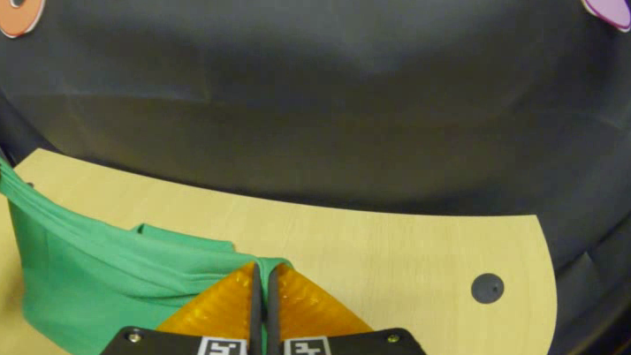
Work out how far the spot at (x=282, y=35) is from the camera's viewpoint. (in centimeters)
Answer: 24.1
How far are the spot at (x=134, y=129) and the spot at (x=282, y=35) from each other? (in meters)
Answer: 0.289
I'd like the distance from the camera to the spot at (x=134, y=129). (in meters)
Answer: 0.365
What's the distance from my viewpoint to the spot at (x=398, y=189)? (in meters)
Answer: 0.384
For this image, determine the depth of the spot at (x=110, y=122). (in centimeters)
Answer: 36.1
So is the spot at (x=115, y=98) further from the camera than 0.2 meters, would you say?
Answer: yes
